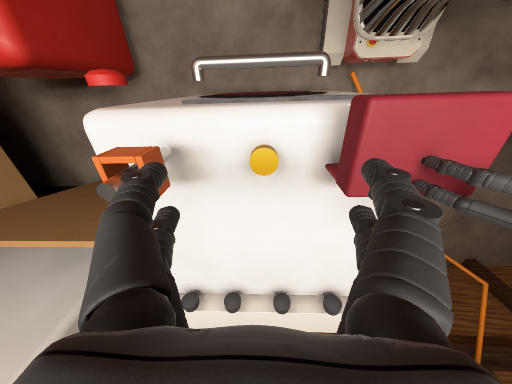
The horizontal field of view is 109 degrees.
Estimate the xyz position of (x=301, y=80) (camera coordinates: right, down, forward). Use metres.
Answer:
(0.258, -0.633, 1.049)

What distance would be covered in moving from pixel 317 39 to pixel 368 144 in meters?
1.018

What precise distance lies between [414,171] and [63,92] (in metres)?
1.743

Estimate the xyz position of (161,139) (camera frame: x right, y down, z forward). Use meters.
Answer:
(-0.198, -0.110, 0.388)

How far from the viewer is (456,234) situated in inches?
61.24

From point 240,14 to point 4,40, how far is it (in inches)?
34.44

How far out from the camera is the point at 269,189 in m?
0.438

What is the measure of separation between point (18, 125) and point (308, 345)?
2053mm

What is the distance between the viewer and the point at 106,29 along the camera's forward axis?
79.9cm

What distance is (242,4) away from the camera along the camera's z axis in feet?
2.960

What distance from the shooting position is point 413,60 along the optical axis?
912 millimetres

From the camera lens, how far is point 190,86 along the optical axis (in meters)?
1.085

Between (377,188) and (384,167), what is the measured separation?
2.0 cm

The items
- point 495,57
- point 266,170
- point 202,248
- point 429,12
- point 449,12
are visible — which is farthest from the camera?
point 495,57

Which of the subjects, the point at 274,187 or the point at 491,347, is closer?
the point at 274,187

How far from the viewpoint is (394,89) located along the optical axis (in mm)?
1055

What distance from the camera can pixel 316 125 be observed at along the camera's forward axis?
1.191 feet

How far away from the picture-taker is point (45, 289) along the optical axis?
0.718 meters

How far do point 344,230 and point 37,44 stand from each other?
104.6 centimetres

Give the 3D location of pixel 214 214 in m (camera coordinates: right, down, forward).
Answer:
(-0.108, 0.058, 0.480)

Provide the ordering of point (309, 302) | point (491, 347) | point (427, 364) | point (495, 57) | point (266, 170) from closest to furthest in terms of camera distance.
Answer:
point (427, 364) → point (266, 170) → point (309, 302) → point (495, 57) → point (491, 347)

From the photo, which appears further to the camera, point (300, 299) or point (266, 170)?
point (300, 299)

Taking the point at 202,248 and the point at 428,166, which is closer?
the point at 428,166
